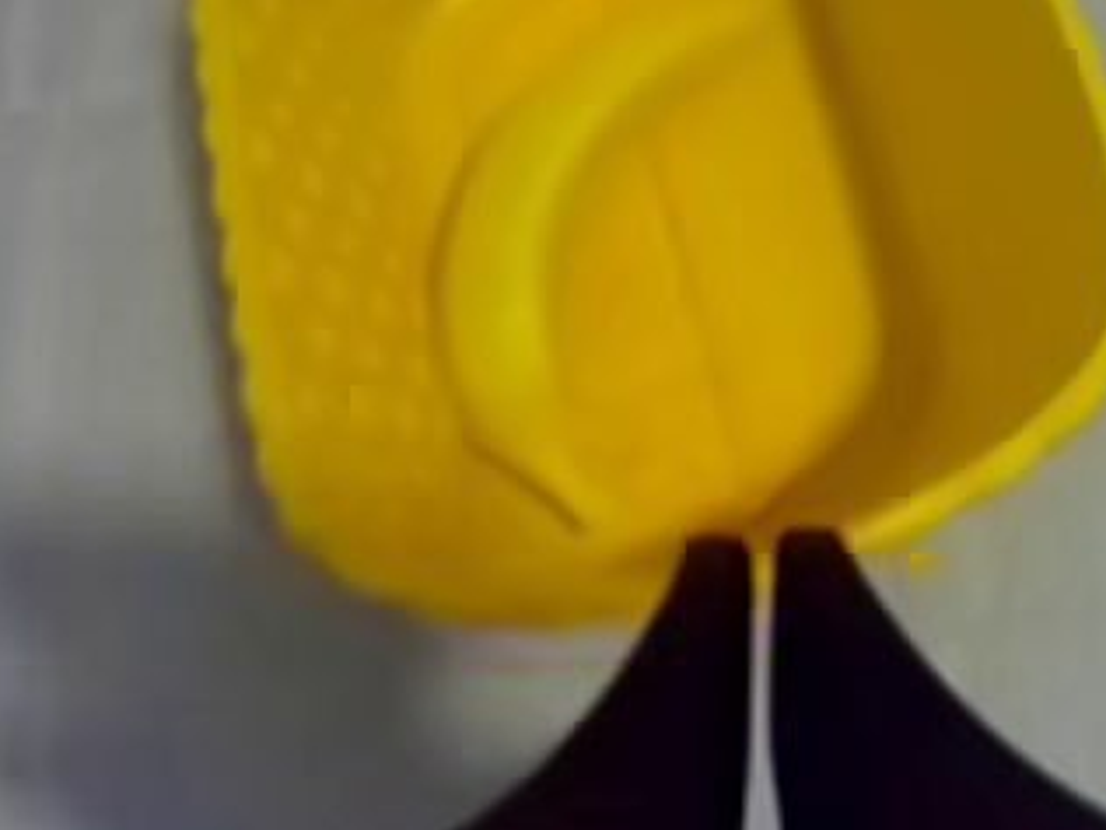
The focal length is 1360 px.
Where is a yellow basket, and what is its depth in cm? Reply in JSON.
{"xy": [687, 229], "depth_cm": 39.1}
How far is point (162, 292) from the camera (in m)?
0.389
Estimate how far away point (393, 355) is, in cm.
34.3
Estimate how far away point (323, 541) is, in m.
0.256
